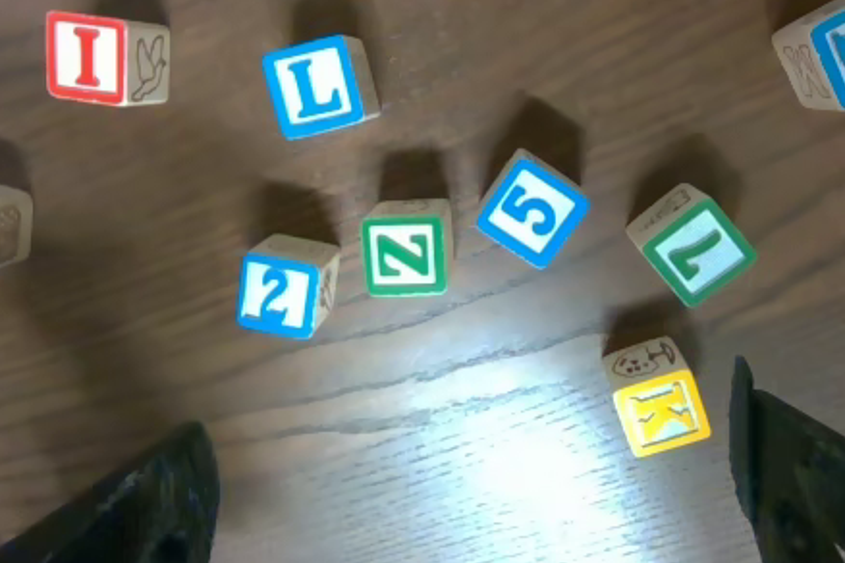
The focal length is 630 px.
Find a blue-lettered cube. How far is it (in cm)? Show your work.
Position in the image: (319, 76)
Opposite edges: (310, 44), (332, 130)
Size in pixels = √((332 − 310)² + (130 − 44)²) = 89 px
Actual size ≈ 3.0 cm
Depth = focal length × actual size ÷ size in pixels = 630 × 3.0 ÷ 89 = 21.2 cm
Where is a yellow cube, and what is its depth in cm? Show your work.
Position in the image: (658, 400)
Opposite edges: (639, 346), (674, 448)
Size in pixels = √((674 − 639)² + (448 − 346)²) = 108 px
Actual size ≈ 4.0 cm
Depth = focal length × actual size ÷ size in pixels = 630 × 4.0 ÷ 108 = 23.3 cm
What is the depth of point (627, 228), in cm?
24.5
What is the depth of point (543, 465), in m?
0.276
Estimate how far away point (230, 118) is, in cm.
25.0
